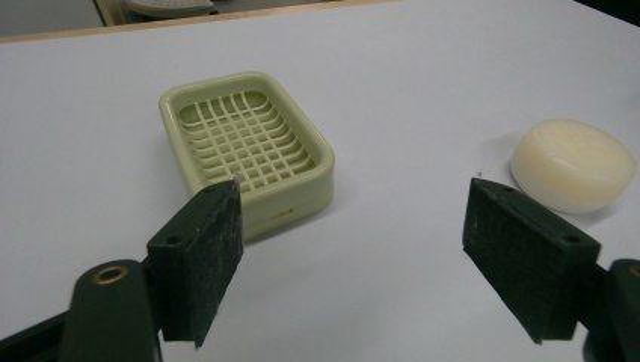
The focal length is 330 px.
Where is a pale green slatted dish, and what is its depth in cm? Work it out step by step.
Pixel: (245, 138)
Endpoints: (185, 175), (309, 124)
Apparent size = sqrt((309 - 185)**2 + (175 - 124)**2) = 134 px
Actual size ~ 8.2 cm
Distance = focal length * actual size / apparent size = 330 * 8.2 / 134 = 20.2 cm
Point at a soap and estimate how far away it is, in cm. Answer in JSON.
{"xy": [572, 165], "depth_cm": 20.2}
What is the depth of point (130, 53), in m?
0.32
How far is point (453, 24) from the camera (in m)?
0.42
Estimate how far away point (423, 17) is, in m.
0.43
